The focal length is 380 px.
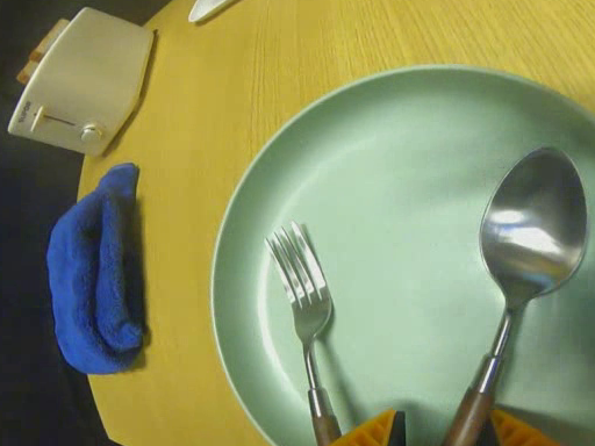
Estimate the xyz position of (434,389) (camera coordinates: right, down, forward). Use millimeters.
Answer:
(49, 75, 128)

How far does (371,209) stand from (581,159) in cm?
9.0

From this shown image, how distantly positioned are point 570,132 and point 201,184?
22.7cm

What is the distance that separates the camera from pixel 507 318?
0.113m

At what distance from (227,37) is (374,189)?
274 millimetres

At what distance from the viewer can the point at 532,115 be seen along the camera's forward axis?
117mm

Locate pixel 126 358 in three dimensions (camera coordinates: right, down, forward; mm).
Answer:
(-152, 115, 276)

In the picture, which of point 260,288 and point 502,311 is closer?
point 502,311

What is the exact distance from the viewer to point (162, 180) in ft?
1.012

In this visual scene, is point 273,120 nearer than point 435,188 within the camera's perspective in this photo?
No

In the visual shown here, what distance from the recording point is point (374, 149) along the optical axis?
6.56 inches

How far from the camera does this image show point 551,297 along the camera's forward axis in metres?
0.108

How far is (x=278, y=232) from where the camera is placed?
0.621 feet

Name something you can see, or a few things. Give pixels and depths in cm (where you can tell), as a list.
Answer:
- folded blue cloth (93,270)
- fork (306,304): 17.2 cm
- spoon (532,235): 11.1 cm

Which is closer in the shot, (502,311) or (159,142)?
(502,311)

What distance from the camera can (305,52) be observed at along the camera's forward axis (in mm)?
241

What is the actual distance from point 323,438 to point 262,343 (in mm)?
63

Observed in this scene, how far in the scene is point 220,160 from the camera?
10.15 inches
